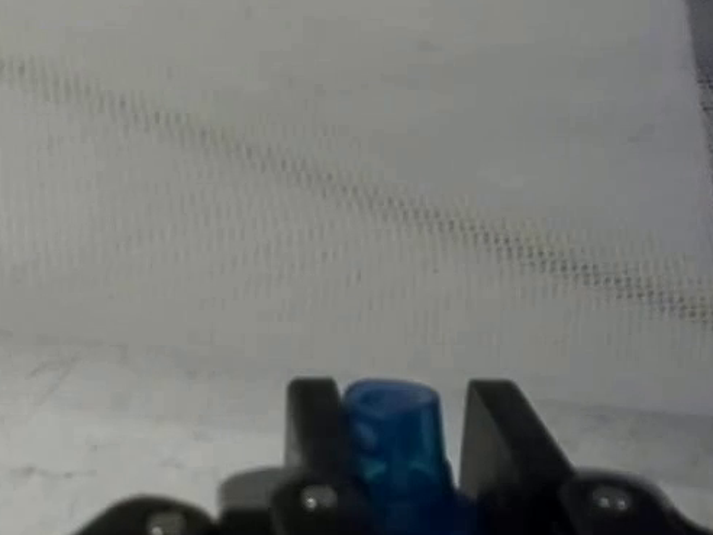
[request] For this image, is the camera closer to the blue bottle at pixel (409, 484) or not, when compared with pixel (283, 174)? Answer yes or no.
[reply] Yes.
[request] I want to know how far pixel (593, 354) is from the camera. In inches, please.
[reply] 13.1
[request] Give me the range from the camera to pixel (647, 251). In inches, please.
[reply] 13.8
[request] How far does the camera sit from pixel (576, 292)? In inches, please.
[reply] 13.4
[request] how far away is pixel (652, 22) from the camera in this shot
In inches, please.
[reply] 15.0
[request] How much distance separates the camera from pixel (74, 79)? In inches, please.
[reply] 12.4
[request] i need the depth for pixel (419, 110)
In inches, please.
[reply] 13.6
